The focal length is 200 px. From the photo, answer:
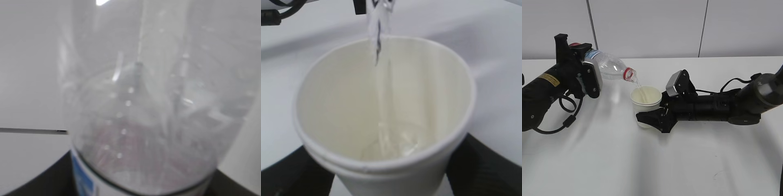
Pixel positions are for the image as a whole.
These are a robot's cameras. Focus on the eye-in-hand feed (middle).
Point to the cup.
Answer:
(383,119)

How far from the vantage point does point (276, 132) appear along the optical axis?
8.99 inches

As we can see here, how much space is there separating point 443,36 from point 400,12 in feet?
0.552

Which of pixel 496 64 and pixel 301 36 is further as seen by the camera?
pixel 301 36

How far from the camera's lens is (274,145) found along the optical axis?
0.703 ft

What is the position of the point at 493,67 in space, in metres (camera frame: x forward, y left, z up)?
(0.273, -0.136, 0.031)

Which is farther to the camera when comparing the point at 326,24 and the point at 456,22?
the point at 326,24

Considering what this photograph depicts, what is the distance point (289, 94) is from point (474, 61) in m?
0.267

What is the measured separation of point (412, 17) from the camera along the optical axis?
44.8cm

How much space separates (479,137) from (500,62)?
13.7 cm

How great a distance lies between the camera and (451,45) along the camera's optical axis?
33.4 cm

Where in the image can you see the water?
(382, 61)

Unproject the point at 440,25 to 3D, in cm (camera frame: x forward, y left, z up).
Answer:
(39.6, -9.3, 12.7)

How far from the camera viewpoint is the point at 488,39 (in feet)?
1.084

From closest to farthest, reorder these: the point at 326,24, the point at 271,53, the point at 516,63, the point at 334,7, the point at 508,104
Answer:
1. the point at 508,104
2. the point at 516,63
3. the point at 271,53
4. the point at 326,24
5. the point at 334,7

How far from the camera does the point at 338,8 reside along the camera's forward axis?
56.6 centimetres

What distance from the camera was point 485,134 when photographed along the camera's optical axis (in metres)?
0.194

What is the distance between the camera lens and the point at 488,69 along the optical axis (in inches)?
10.64

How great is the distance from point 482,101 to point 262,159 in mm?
240
